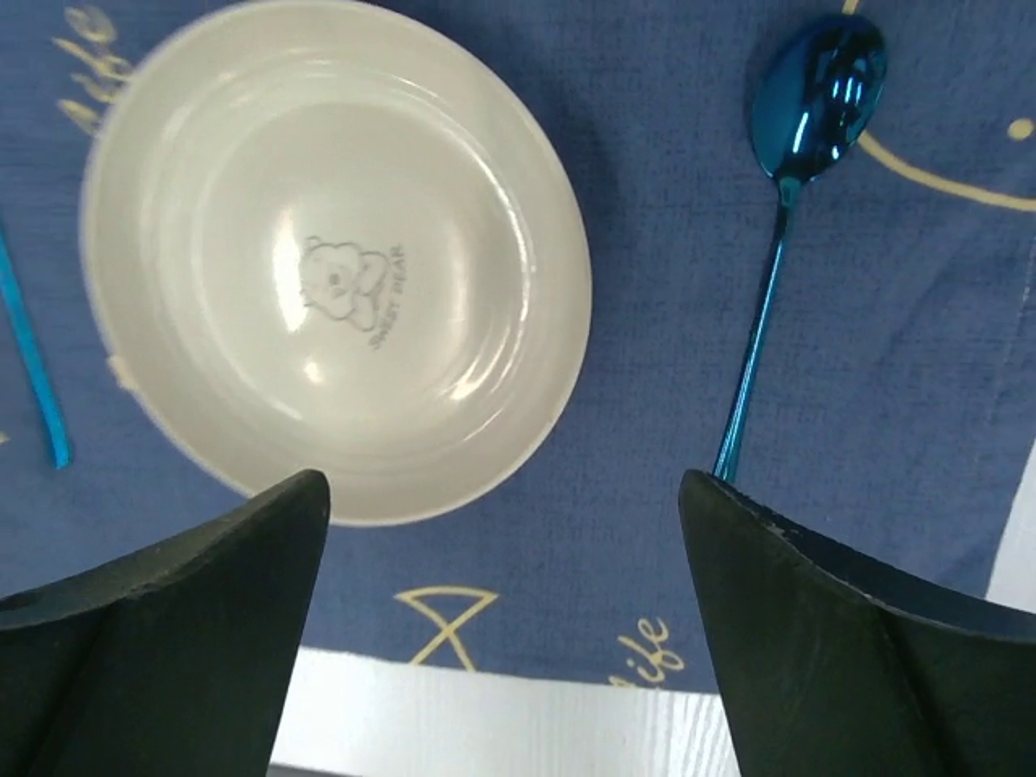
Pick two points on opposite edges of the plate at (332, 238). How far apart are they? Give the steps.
True size ≈ 19.8 cm
Edges: (110, 110), (560, 410)
Apparent size = √((560 - 110)² + (410 - 110)²) = 541 px
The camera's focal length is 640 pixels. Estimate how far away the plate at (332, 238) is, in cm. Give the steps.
Depth = focal length × true size / apparent size = 640 × 19.8 / 541 = 23.4 cm
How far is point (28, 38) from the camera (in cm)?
24.6
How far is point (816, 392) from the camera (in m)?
0.251
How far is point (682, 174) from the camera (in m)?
0.232
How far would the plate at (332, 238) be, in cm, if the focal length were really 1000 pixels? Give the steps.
Depth = focal length × true size / apparent size = 1000 × 19.8 / 541 = 36.6 cm
